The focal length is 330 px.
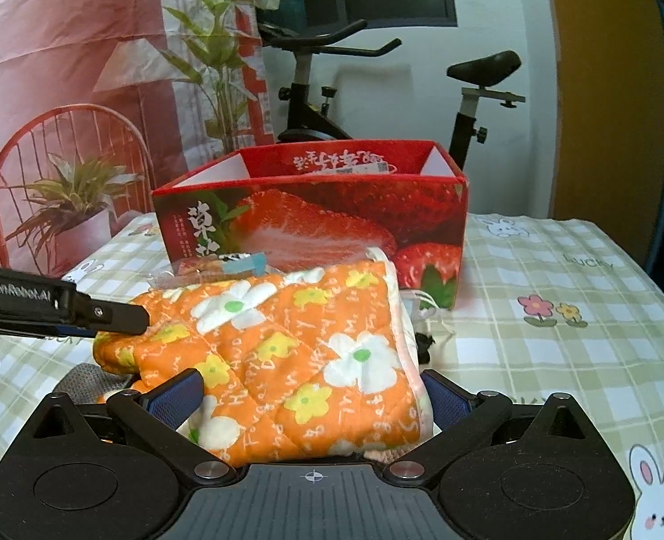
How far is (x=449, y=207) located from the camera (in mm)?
257

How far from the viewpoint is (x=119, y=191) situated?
0.618 m

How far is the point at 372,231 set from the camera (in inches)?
11.09

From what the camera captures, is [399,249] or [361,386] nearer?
[361,386]

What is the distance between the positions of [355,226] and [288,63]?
4.025 ft

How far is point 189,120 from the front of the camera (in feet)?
2.488

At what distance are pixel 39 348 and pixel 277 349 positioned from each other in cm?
37.8

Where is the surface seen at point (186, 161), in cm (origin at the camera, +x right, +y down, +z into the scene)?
(-37.7, -29.2, 78.4)

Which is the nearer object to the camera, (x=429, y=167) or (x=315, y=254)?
(x=315, y=254)

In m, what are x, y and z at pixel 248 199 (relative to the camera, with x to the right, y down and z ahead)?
(-0.075, -0.064, 0.289)

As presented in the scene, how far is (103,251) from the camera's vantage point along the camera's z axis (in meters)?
0.521

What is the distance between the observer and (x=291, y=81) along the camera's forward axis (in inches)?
46.62

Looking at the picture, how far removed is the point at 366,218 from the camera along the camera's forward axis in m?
0.277

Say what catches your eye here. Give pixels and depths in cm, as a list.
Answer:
- red box (312, 218): 28.6 cm
- pink printed backdrop (59, 94): 41.7 cm
- cloth (290, 362): 12.9 cm
- exercise bike (467, 99): 86.6 cm
- tablecloth (548, 339): 25.4 cm

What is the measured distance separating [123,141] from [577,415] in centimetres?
81.9

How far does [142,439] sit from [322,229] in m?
0.245

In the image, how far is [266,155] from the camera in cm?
49.0

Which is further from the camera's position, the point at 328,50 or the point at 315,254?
the point at 328,50
